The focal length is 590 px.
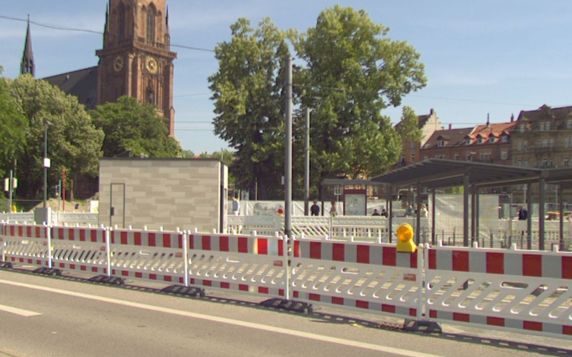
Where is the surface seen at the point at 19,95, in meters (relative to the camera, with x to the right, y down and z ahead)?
(-30.24, -9.16, 64.76)

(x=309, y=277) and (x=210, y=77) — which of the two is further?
(x=210, y=77)

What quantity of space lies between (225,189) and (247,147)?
37997mm

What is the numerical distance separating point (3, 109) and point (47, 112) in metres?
9.57

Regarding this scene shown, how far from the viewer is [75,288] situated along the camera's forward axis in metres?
10.8

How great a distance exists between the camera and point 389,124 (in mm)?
61241

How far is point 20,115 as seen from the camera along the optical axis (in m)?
63.8

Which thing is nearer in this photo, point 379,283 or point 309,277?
point 379,283

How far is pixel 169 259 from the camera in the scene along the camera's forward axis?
17.3 m

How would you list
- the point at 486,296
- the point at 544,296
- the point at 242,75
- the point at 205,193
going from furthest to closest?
the point at 242,75, the point at 205,193, the point at 544,296, the point at 486,296

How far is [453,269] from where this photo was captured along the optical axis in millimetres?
7639

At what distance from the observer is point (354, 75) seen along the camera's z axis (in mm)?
61685

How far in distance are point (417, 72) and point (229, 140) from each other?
1906 centimetres

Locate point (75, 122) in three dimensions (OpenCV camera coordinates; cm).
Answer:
(-2456, -635, 6697)

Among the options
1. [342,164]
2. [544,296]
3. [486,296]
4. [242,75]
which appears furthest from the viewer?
[242,75]

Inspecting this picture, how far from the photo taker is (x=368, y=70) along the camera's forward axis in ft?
190

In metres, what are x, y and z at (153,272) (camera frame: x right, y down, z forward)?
(-3.03, 2.10, 13.24)

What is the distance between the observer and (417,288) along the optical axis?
11.4 m

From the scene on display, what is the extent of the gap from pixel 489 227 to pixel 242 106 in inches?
1425

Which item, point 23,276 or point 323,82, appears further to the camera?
point 323,82

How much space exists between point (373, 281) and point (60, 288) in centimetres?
712

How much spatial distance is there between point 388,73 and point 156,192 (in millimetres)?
42863

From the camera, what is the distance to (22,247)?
70.4 ft
